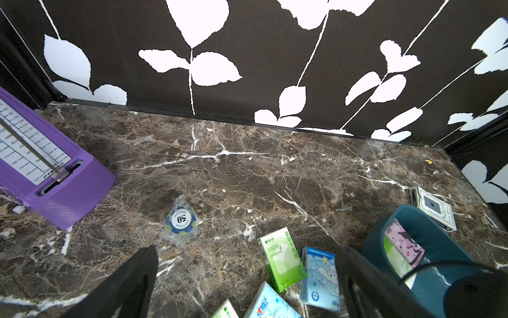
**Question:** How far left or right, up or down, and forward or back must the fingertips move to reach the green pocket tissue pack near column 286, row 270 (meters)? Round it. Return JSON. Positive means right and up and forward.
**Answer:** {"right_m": 0.06, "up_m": -0.18, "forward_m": 0.10}

